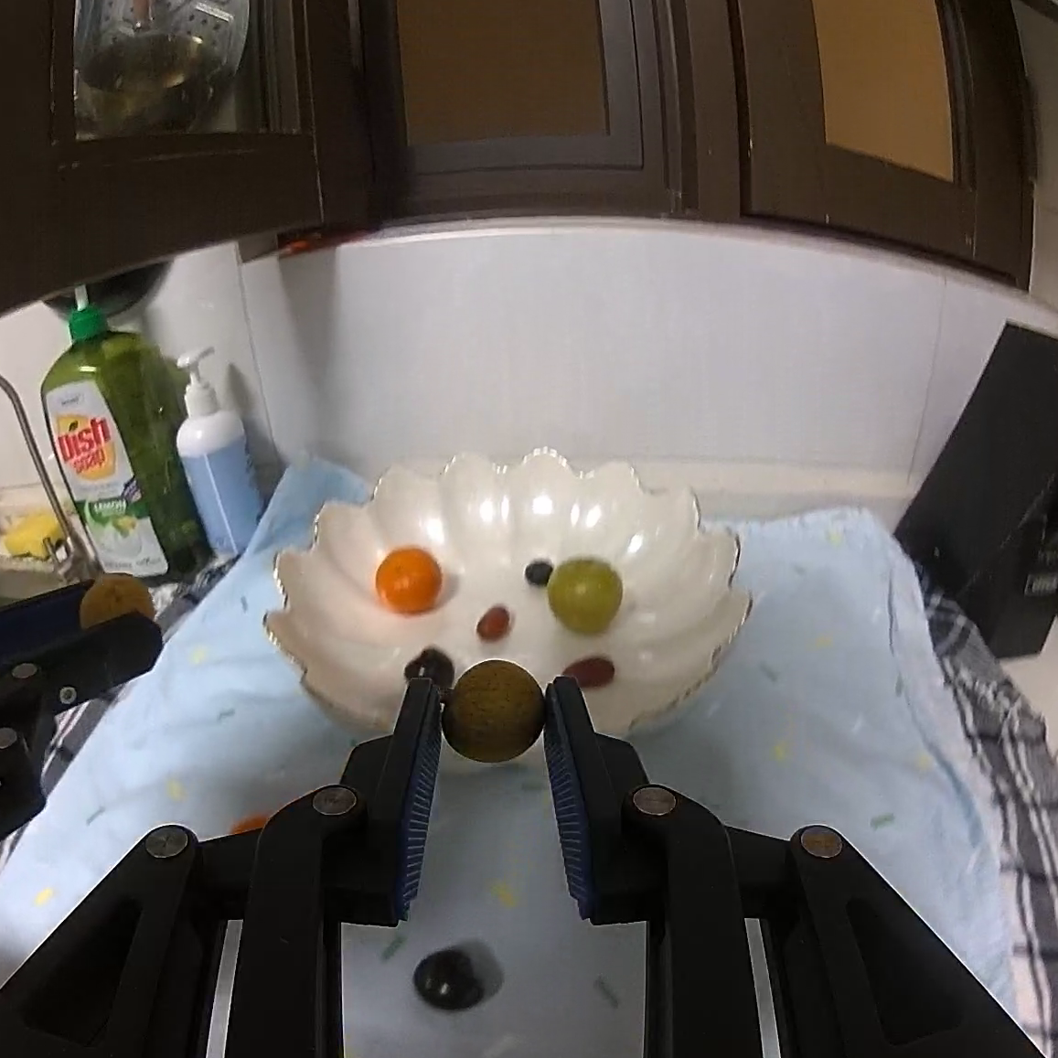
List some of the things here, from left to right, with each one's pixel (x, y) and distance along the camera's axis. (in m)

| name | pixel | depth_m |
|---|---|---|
| yellow sponge | [31, 535] | 0.511 |
| green dish soap bottle | [112, 404] | 0.353 |
| white pump bottle | [212, 448] | 0.408 |
| orange fruit | [409, 580] | 0.371 |
| black olive | [432, 663] | 0.316 |
| black olive | [447, 978] | 0.172 |
| white scalloped bowl | [483, 521] | 0.441 |
| green round fruit | [584, 595] | 0.337 |

